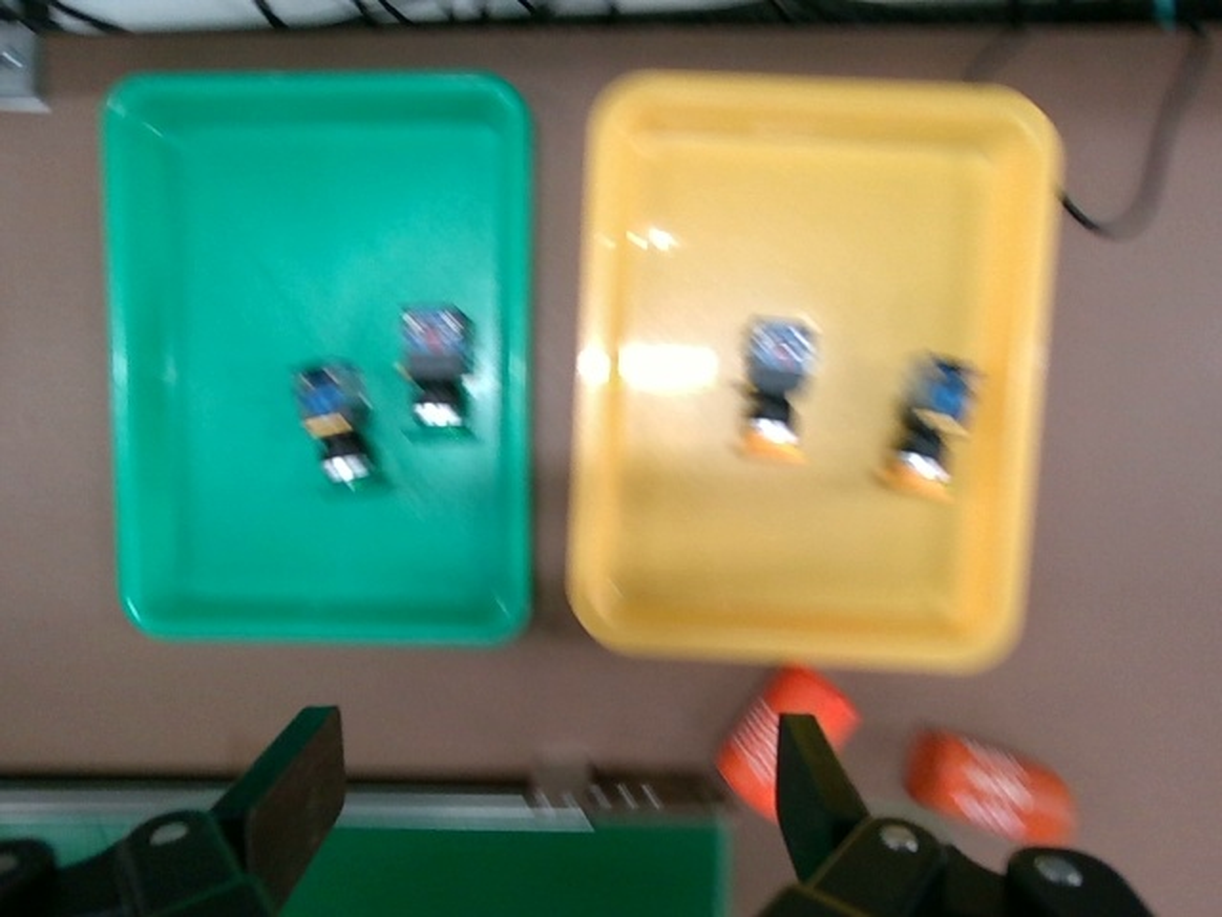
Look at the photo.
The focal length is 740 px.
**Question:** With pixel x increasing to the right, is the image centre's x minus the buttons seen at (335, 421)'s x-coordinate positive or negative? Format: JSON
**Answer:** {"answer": "positive"}

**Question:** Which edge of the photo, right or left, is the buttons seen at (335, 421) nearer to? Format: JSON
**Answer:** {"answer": "left"}

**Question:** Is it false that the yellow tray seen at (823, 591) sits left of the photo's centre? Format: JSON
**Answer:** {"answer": "yes"}

